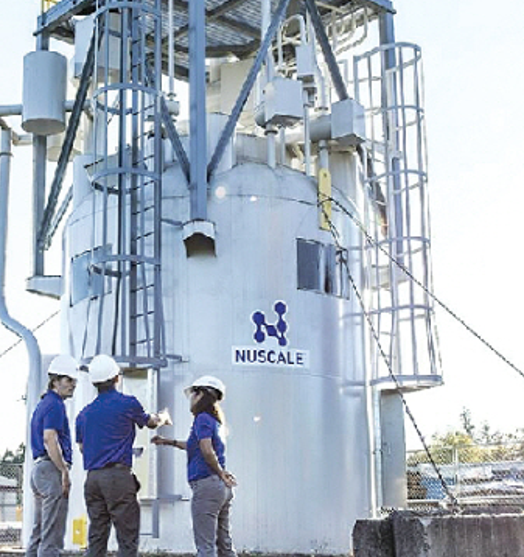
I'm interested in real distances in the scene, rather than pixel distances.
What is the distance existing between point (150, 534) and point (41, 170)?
21.4 feet

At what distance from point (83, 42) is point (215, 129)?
2.46 meters

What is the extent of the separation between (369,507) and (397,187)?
185 inches

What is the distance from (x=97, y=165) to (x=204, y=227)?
1902mm

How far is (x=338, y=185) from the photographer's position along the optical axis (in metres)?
17.9

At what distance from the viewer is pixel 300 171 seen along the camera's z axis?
17.1 m

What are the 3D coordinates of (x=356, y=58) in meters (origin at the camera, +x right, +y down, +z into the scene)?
(1.49, -3.46, 18.46)

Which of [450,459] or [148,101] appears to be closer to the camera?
[148,101]

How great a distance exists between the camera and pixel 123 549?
8.71 m

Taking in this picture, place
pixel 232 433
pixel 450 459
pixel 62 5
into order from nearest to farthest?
pixel 232 433 < pixel 62 5 < pixel 450 459

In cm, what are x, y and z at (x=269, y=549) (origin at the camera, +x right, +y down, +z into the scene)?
(10, 351, 1520)

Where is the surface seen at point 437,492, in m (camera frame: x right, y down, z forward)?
(4.30, 5.24, 29.05)

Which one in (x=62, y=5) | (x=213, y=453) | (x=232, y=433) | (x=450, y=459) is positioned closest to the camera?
(x=213, y=453)

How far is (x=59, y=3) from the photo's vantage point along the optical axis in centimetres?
1828

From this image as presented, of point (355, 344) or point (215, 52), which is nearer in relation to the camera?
point (355, 344)

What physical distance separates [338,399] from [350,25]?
22.1ft

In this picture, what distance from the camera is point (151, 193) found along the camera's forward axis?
16.0 meters

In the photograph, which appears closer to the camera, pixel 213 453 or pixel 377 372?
pixel 213 453

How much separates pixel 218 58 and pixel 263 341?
7261 millimetres

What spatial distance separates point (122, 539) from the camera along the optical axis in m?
8.82

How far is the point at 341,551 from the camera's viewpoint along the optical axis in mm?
15870

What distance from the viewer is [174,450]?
15077mm

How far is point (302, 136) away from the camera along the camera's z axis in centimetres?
1772
